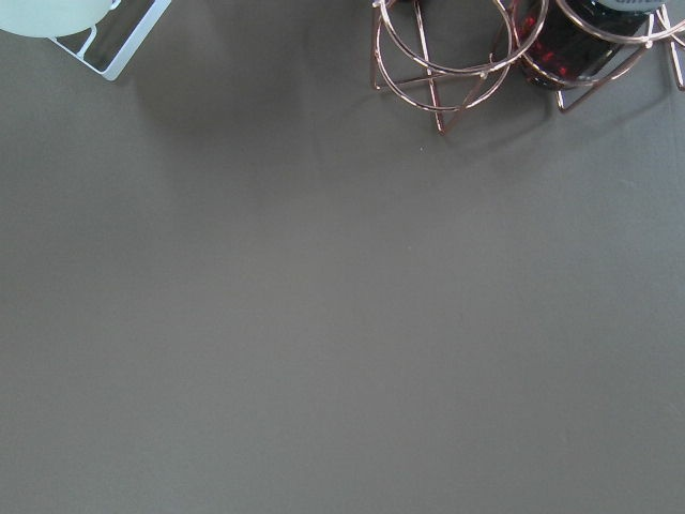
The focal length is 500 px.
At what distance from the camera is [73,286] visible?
1.244ft

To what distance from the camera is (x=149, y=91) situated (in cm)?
38.1

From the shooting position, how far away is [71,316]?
0.379 m

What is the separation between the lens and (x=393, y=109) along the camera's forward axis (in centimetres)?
37.4

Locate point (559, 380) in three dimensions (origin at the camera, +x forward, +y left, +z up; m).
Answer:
(0.364, -0.158, -0.088)

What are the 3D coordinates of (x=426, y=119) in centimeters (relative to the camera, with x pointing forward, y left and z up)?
(37.3, -6.3, 10.5)

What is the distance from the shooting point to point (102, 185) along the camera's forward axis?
1.248ft

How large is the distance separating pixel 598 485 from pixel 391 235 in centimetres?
23.7

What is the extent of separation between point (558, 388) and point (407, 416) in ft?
0.367

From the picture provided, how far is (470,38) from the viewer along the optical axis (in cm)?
37.4

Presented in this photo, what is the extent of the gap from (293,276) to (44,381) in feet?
0.678

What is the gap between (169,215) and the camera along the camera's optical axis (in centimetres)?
37.8

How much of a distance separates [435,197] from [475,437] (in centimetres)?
17.9

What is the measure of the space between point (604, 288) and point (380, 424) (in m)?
0.192

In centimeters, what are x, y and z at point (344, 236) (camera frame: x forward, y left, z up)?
(37.3, -0.1, 1.8)

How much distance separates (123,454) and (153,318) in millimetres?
105

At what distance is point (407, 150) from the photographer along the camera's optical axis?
0.373 meters

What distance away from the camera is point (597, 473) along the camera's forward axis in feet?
1.184
